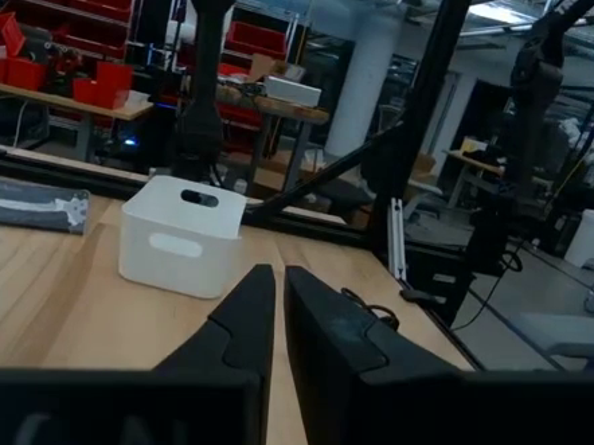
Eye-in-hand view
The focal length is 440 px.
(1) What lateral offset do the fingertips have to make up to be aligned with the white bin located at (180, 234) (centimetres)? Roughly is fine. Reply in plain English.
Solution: For the fingers to line up with the white bin located at (180, 234), the hand should shift 9 centimetres to the left.
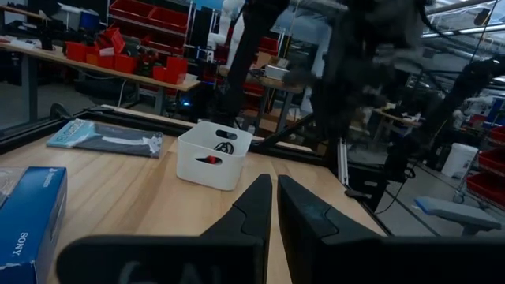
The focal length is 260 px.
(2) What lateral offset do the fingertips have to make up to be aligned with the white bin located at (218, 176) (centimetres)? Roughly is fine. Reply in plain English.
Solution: For the fingers to line up with the white bin located at (218, 176), the hand should shift 8 centimetres to the left.
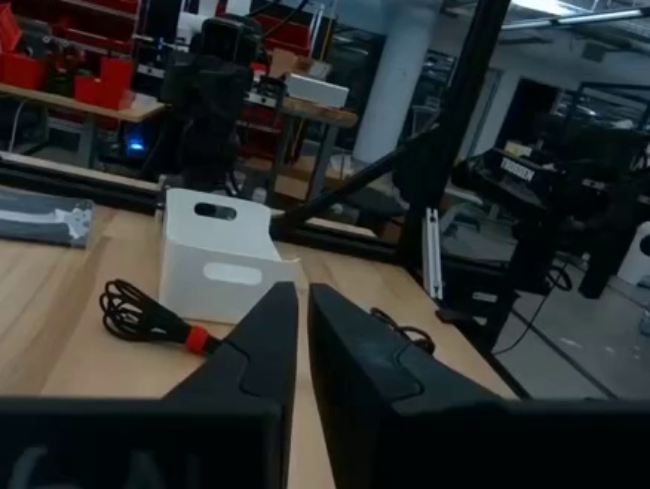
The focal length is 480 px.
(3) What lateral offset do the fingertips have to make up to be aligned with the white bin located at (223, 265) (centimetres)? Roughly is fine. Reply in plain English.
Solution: For the fingers to line up with the white bin located at (223, 265), the hand should shift 5 centimetres to the left.
